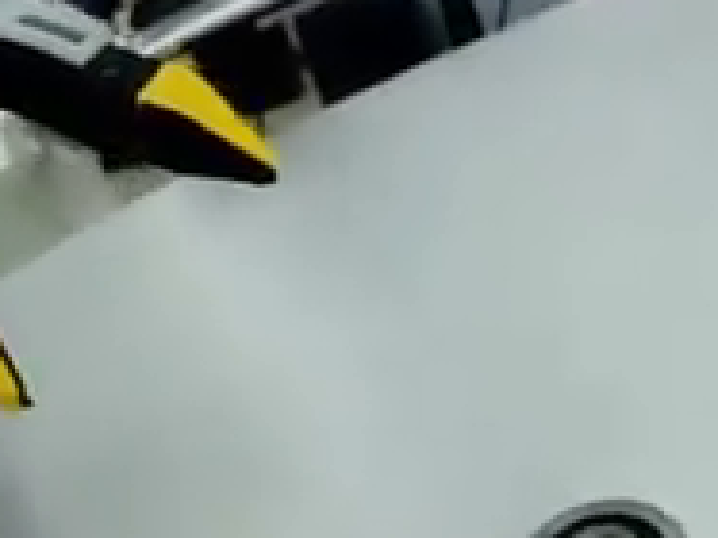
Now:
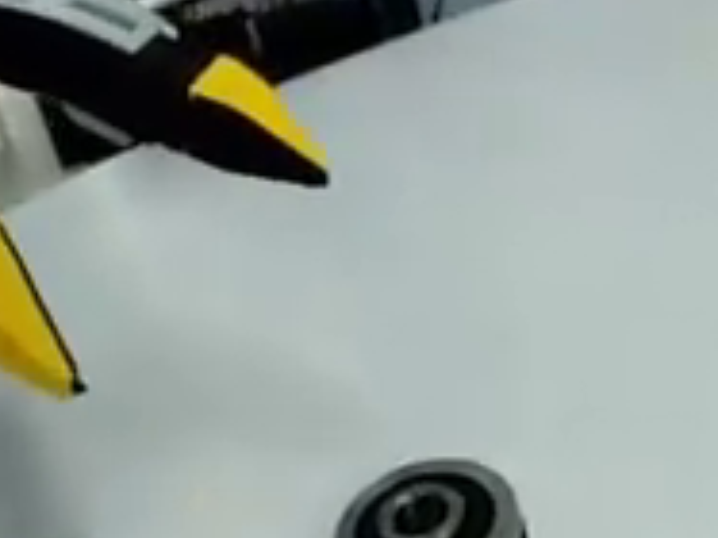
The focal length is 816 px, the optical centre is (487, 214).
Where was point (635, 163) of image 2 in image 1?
[712, 177]
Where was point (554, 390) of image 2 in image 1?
[660, 414]
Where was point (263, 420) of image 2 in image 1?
[373, 451]
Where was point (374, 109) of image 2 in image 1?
[441, 120]
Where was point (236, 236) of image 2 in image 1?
[318, 257]
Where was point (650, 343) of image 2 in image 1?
out of view
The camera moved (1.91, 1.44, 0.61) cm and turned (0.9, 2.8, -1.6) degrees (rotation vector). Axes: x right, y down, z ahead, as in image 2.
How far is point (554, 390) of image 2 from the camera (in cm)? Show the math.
Match in image 1: (660, 414)
Lens distortion: too large to triangulate
Depth ≈ 22.8 cm
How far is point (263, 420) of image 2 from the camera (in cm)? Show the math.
Match in image 1: (373, 451)
Lens distortion: too large to triangulate
Depth ≈ 24.2 cm
